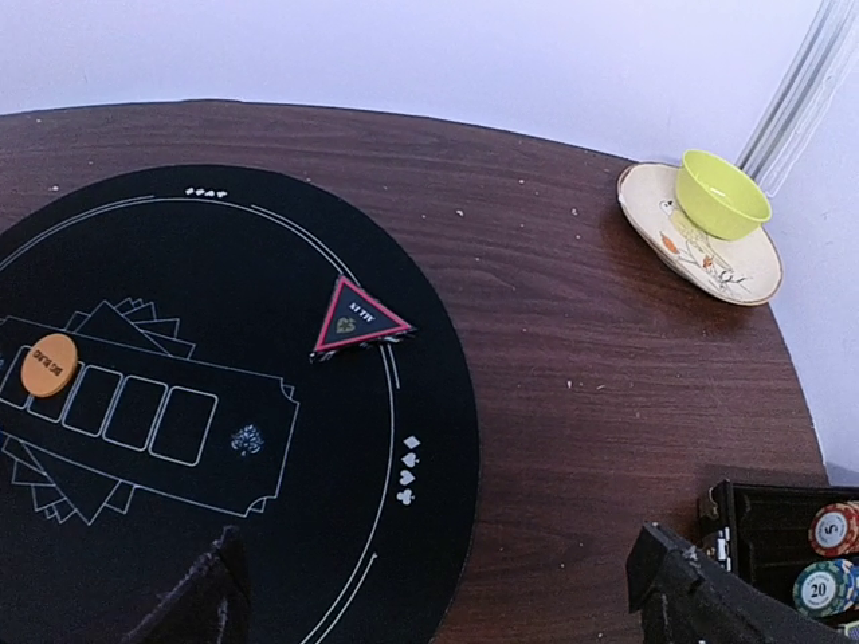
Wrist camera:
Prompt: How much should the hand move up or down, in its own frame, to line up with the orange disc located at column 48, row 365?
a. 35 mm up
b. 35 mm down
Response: b

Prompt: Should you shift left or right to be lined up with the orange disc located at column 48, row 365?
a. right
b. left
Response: b

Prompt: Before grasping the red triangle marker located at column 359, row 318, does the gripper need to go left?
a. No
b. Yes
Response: b

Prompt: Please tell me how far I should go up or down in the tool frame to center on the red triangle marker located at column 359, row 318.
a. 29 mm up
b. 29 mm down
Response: b

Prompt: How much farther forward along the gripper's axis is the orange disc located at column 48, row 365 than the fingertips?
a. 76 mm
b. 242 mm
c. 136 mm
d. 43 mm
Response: c

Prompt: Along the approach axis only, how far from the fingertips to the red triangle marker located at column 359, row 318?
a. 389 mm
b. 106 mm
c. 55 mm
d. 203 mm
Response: d

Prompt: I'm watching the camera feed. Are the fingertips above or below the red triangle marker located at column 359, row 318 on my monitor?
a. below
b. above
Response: a

